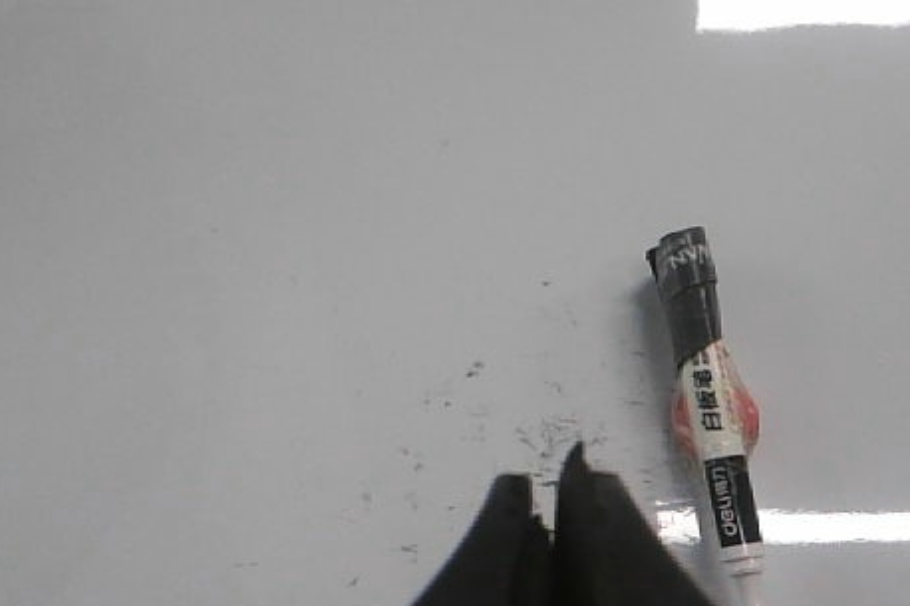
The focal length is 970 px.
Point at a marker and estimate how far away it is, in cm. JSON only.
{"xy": [712, 406], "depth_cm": 31.9}
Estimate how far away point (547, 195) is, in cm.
36.8
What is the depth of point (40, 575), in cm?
33.9
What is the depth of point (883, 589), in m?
0.327
